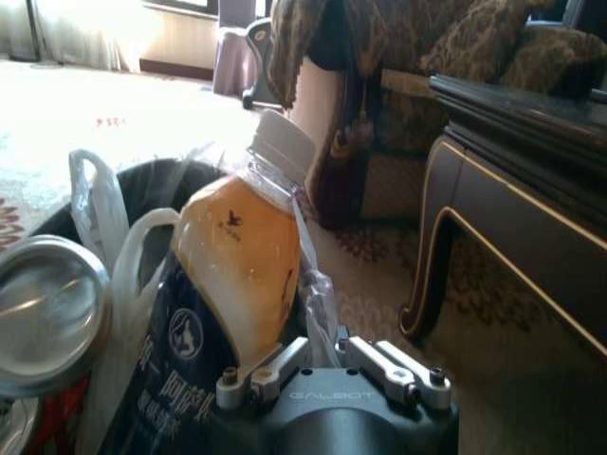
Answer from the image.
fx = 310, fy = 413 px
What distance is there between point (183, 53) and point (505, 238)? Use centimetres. Around 336.2cm.
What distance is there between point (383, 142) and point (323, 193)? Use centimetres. Around 25.6cm.
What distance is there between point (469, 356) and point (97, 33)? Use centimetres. Around 352.5cm.
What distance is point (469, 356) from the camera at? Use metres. Somewhere near 0.814m.
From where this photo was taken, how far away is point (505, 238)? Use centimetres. That's 56.2cm.
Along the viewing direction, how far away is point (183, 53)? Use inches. The depth is 124.2in.
